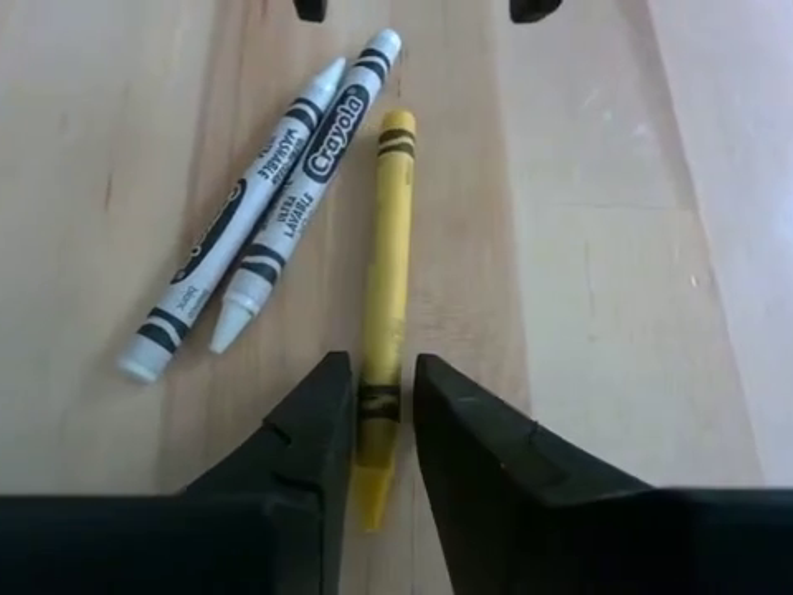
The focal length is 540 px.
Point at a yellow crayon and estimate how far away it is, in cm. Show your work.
Pixel: (387, 248)
Edges: (370, 531), (398, 109)
Size in the image = √((398 − 370)² + (531 − 109)²) = 423 px
Real size ≈ 9.3 cm
Depth = focal length × real size ÷ size in the image = 540 × 9.3 ÷ 423 = 11.9 cm
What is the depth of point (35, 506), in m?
0.035
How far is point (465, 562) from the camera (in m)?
0.079
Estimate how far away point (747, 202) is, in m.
0.131
